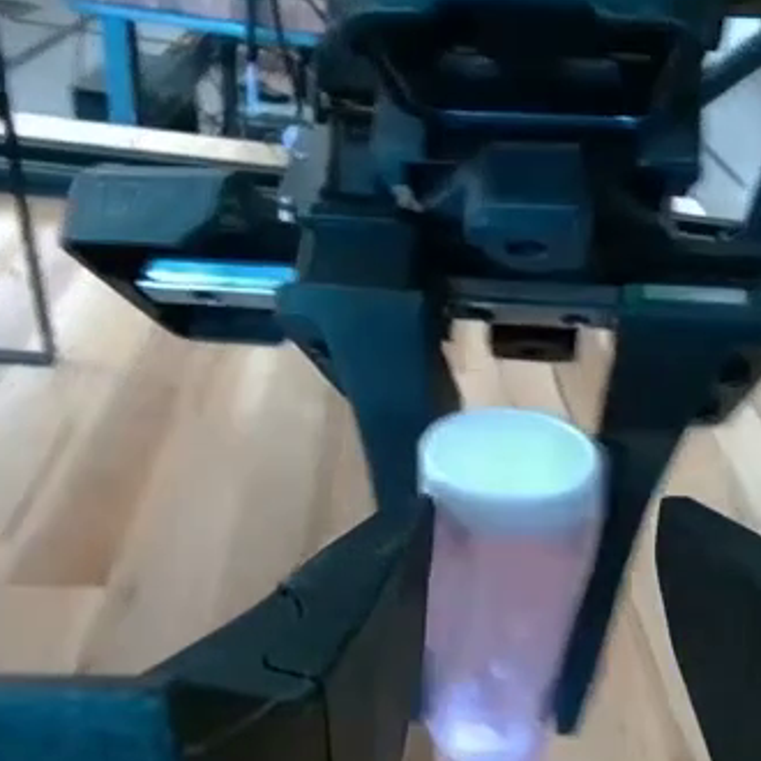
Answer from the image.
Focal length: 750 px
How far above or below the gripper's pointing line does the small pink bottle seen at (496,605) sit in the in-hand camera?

In the gripper frame, the vertical correction needed to align with the small pink bottle seen at (496,605) is 1.6 centimetres down.

